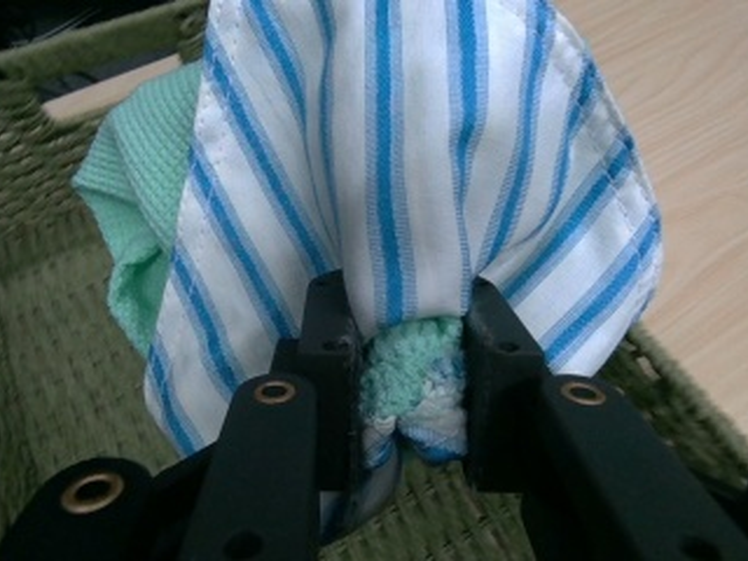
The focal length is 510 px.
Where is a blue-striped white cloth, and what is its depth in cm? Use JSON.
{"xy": [417, 160], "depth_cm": 8.3}
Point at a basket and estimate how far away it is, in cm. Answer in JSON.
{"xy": [1, 365], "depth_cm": 28.7}
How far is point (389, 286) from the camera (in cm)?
8.7
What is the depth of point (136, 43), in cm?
28.6
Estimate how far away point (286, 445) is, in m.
0.06
